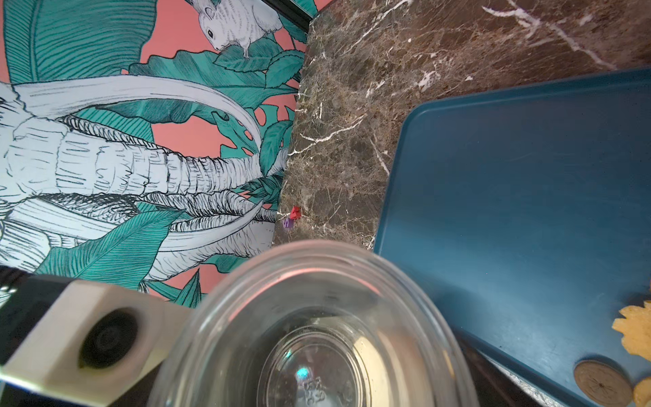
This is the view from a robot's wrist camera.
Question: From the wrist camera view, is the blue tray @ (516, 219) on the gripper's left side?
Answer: no

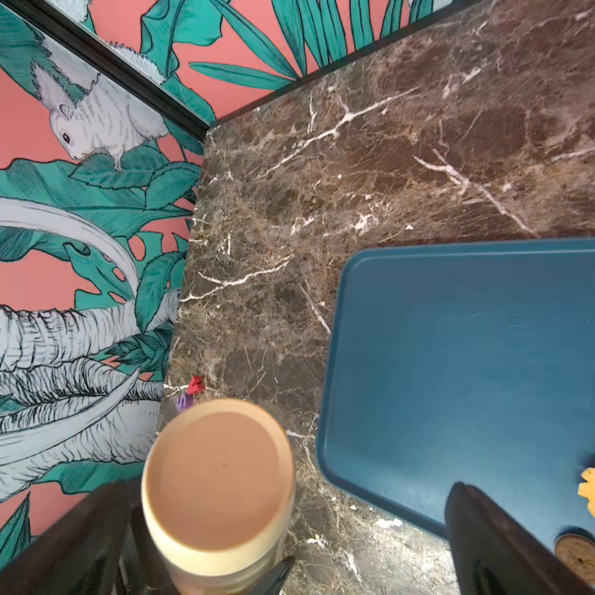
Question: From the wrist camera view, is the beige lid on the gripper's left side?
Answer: yes

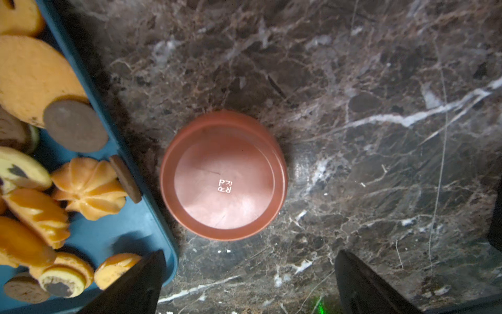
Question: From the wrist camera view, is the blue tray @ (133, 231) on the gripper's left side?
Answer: yes

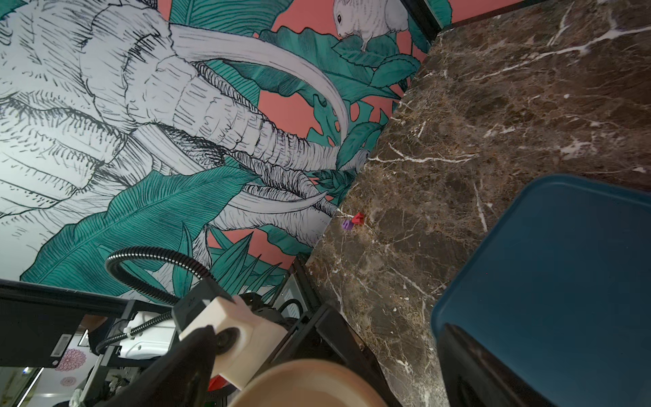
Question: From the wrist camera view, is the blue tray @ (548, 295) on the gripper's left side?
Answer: no

